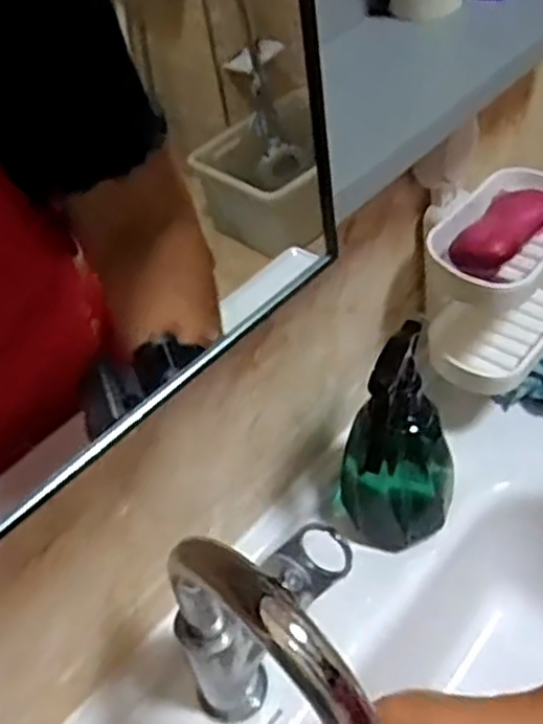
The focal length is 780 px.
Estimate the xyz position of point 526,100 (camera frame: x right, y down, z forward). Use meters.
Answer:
(0.207, -0.211, 0.620)

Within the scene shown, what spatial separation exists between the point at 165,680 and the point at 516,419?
34.4 centimetres

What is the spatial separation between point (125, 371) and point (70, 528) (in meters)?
0.16

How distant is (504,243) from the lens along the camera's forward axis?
1.721 feet

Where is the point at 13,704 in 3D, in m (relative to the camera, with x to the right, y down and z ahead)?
(-0.155, 0.206, 0.478)

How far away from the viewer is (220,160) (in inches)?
67.85

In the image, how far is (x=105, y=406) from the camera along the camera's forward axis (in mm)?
554

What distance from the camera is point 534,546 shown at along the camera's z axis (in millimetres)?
610

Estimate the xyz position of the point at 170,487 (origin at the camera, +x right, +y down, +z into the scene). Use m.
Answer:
(-0.064, 0.079, 0.500)

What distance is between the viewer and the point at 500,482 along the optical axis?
0.62 metres

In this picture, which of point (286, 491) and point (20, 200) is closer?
point (20, 200)

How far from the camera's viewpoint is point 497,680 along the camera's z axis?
61.2 cm

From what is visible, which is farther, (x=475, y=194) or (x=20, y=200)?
(x=475, y=194)

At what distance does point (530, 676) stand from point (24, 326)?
471mm

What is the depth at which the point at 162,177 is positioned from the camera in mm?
573

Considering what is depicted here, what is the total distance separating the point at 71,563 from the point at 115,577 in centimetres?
4.7

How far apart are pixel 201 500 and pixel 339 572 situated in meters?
0.10

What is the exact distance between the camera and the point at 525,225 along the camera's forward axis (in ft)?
1.74

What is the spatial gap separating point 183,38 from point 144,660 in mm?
1449

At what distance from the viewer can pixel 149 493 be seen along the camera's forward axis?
0.48 m

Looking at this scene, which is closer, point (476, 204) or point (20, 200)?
point (20, 200)
